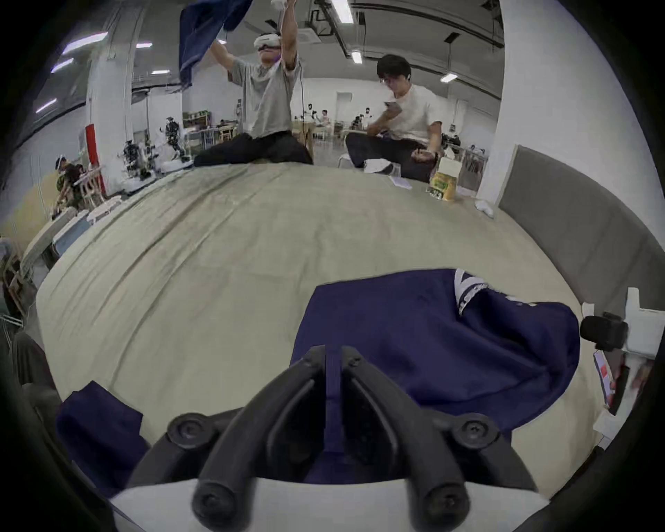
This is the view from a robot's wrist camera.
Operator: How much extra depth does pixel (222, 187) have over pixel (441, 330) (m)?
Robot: 0.393 m.
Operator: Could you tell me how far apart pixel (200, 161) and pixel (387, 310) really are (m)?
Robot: 1.296 m.
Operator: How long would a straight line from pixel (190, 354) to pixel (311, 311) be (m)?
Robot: 0.164 m.
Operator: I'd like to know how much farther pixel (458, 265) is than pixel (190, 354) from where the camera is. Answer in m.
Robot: 0.168 m.
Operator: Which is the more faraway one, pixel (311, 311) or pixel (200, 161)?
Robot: Pixel (200, 161).
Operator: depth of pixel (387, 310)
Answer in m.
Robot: 0.220 m.
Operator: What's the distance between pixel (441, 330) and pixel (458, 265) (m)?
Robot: 0.218 m.
